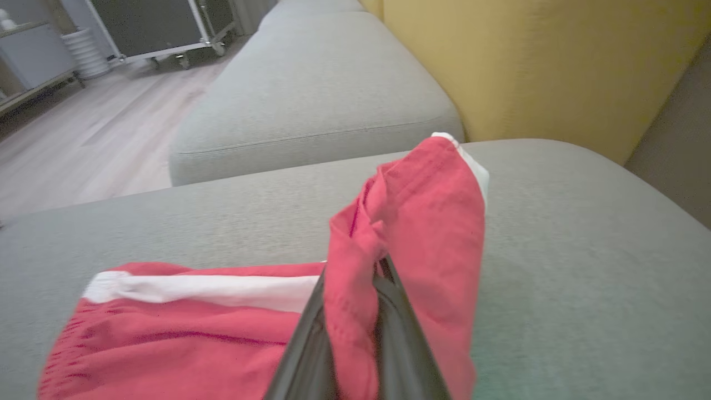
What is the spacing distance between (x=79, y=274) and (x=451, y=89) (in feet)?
2.10

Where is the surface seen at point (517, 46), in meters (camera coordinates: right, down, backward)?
(0.230, -0.251, -0.381)

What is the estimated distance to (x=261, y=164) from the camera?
0.49 m

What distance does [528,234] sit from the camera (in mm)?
223

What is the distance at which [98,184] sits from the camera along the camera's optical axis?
3.502 feet

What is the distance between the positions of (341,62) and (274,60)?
179 mm

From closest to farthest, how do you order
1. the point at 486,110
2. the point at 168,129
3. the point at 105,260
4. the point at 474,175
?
1. the point at 474,175
2. the point at 105,260
3. the point at 486,110
4. the point at 168,129

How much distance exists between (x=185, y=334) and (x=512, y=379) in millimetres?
177

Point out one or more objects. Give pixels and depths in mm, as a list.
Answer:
- cloth (421, 222): 134 mm

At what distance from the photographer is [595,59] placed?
0.36 metres

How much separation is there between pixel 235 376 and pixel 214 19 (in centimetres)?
279.8

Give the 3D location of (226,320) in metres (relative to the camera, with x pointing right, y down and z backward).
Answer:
(-0.067, 0.051, -0.140)

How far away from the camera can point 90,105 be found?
1.78 meters

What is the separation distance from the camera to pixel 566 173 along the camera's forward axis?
28.7 centimetres

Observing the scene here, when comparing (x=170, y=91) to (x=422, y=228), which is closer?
(x=422, y=228)

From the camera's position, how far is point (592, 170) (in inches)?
11.62

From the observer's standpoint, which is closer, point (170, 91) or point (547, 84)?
point (547, 84)

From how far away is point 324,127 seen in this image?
0.48 m
